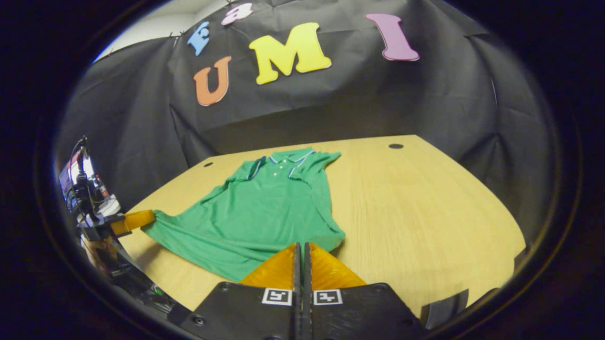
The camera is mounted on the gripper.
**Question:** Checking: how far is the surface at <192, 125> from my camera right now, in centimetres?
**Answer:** 85.7 centimeters.

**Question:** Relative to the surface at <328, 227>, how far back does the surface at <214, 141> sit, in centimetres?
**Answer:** 61.1 centimeters.

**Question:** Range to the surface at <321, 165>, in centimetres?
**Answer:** 47.3 centimeters.

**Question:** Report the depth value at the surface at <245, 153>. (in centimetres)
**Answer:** 82.9 centimeters.

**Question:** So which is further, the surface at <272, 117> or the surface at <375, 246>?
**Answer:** The surface at <272, 117>.

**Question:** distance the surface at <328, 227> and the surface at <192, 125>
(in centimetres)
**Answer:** 103.4 centimeters.

